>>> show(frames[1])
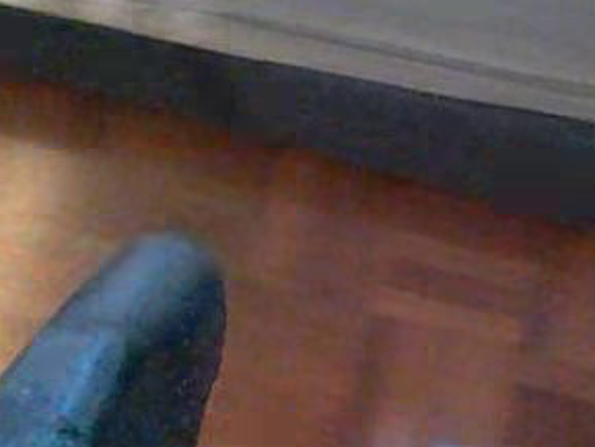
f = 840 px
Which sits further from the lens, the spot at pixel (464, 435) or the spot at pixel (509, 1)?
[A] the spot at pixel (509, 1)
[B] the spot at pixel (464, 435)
B
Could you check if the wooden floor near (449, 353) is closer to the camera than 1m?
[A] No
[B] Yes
B
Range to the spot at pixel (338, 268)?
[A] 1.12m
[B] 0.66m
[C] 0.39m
B
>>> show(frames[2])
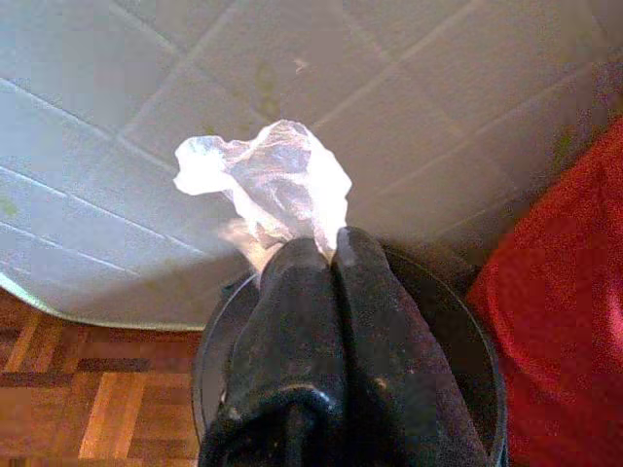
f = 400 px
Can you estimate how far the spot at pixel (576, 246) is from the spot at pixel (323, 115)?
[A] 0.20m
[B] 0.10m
A
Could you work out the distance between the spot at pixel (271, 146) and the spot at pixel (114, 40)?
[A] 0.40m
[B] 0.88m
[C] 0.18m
C
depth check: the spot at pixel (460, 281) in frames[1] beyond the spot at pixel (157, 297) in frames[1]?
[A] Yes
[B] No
A
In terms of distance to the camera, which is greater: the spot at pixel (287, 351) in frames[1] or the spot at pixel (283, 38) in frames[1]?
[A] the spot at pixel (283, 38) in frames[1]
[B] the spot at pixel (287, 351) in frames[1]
B
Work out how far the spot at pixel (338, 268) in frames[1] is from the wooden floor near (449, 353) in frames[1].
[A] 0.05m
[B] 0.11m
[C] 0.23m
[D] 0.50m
B
